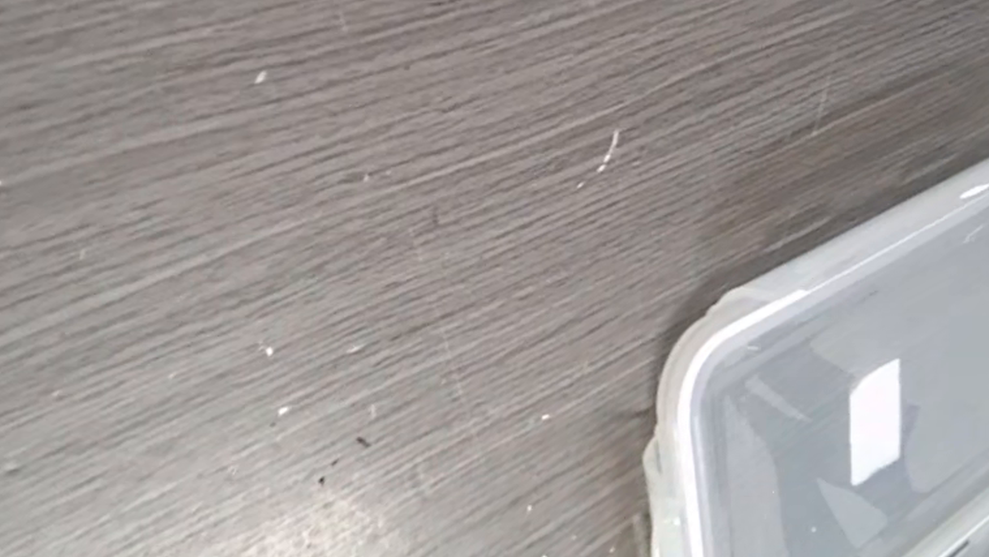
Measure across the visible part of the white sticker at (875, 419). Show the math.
Real size ≈ 3.8 cm
Opposite edges: (875, 369), (875, 472)
Apparent size = 472 − 369 = 103 px
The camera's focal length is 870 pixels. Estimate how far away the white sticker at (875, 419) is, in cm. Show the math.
Distance from the camera = focal length × real size ÷ apparent size = 870 × 3.8 ÷ 103 = 32.1 cm
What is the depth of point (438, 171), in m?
0.216
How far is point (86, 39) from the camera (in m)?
0.172
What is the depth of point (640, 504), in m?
0.271
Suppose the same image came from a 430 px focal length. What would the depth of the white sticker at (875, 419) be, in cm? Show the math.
Distance from the camera = focal length × real size ÷ apparent size = 430 × 3.8 ÷ 103 = 15.9 cm
